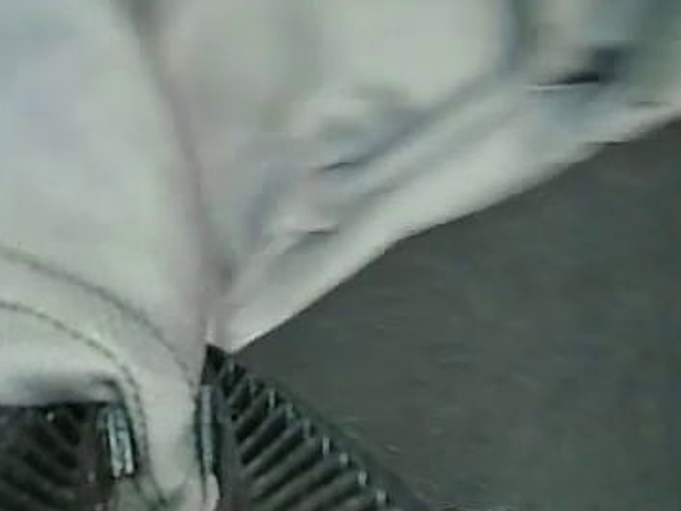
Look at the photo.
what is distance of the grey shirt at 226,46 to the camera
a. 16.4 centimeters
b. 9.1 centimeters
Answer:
a. 16.4 centimeters
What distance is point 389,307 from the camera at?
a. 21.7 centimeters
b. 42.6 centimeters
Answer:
a. 21.7 centimeters
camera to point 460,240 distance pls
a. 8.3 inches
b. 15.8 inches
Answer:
a. 8.3 inches
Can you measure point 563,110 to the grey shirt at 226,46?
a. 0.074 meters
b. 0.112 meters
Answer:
a. 0.074 meters
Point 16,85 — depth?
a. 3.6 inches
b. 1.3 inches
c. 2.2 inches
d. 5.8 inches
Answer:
d. 5.8 inches
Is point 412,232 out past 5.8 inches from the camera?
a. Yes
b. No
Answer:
a. Yes
